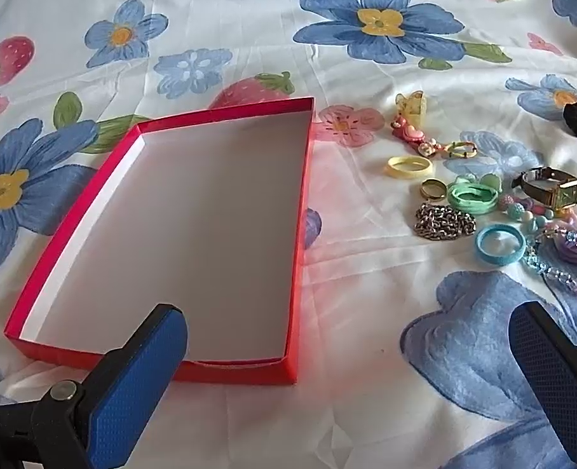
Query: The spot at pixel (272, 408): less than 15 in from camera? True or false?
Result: True
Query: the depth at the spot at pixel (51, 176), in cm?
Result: 38.3
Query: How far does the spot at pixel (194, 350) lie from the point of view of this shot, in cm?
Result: 23.2
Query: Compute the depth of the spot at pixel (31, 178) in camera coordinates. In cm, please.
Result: 38.7
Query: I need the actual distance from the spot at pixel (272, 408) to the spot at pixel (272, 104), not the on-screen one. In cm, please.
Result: 30.5
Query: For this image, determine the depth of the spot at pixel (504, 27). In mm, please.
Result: 562
